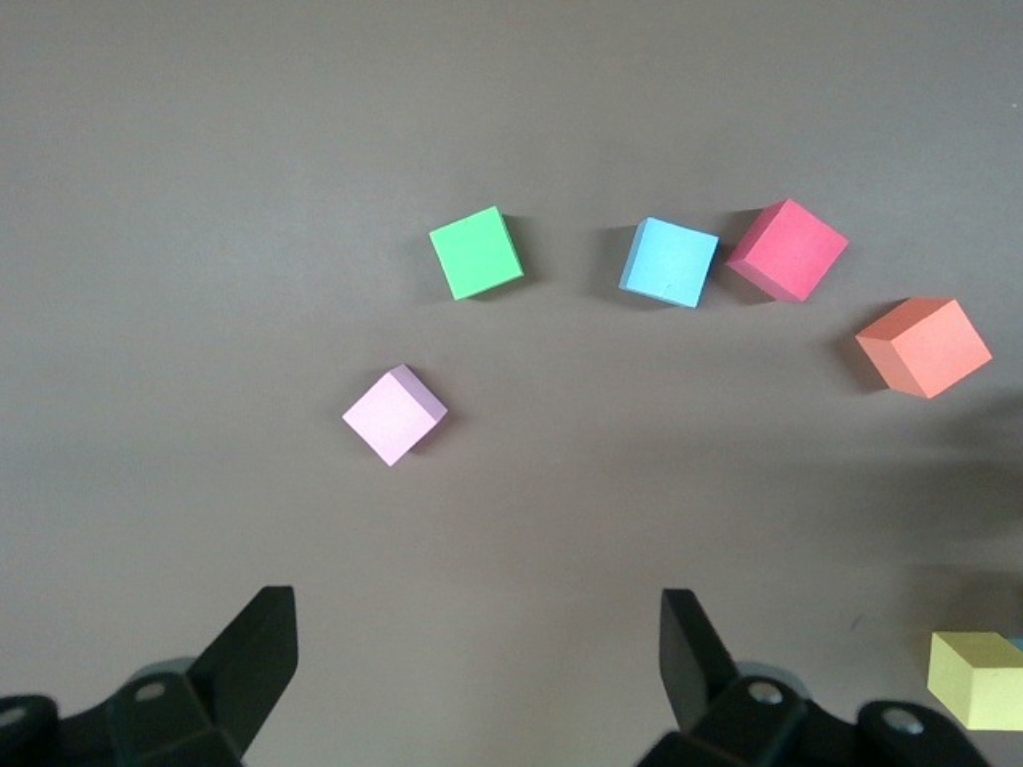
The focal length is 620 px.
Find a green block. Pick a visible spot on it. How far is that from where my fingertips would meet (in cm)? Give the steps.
Where the fingertips would meet: pixel (477, 624), depth ≈ 16.4 cm
Green block: pixel (473, 246), depth ≈ 51.4 cm
Ahead = object depth - fingertip depth = 51.4 - 16.4 = 35.0 cm
Right of the fingertips ≈ -2.5 cm
Down from the fingertips ≈ -18.1 cm
Distance = √(ahead² + right² + down²) = √(35.0² + (-2.5)² + (-18.1)²) = 39.5 cm
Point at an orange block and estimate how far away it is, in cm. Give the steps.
Pixel: (924, 347)
Opposite edges: (898, 307), (950, 386)
Size in the image = √((950 - 898)² + (386 - 307)²) = 95 px
Real size ≈ 8.1 cm
Depth = focal length · real size / size in the image = 620 · 8.1 / 95 = 52.9 cm
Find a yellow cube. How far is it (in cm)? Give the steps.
Pixel: (975, 678)
Opposite edges: (975, 633), (975, 729)
Size in the image = 729 - 633 = 96 px
Real size ≈ 8.5 cm
Depth = focal length · real size / size in the image = 620 · 8.5 / 96 = 54.9 cm
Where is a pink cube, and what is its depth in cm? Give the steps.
Pixel: (790, 248)
Opposite edges: (752, 226), (822, 277)
Size in the image = √((822 - 752)² + (277 - 226)²) = 87 px
Real size ≈ 7.1 cm
Depth = focal length · real size / size in the image = 620 · 7.1 / 87 = 50.6 cm
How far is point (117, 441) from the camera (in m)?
0.62
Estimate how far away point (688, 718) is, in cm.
12.6
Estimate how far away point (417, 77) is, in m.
0.55
